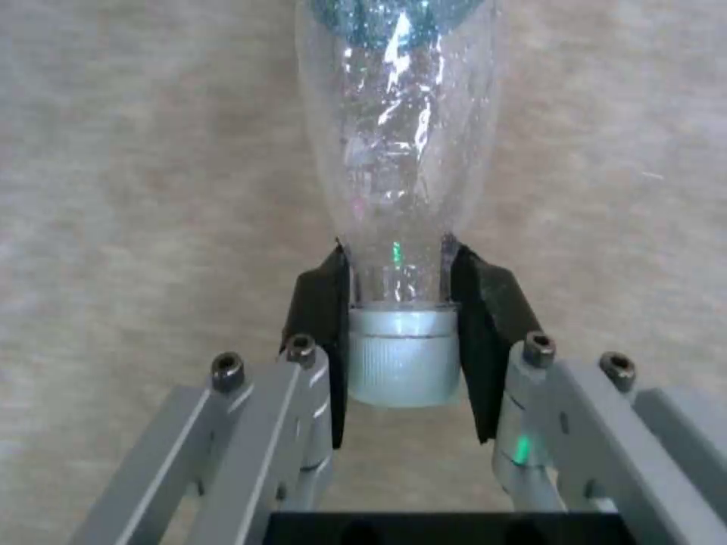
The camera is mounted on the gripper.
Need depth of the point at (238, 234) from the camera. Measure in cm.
17.0 cm
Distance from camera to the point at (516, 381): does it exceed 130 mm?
no
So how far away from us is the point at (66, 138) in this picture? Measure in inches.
6.6 in
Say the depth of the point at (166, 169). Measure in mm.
171 mm
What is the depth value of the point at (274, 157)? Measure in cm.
17.8 cm
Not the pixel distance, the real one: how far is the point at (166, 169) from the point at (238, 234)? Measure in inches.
1.6 in
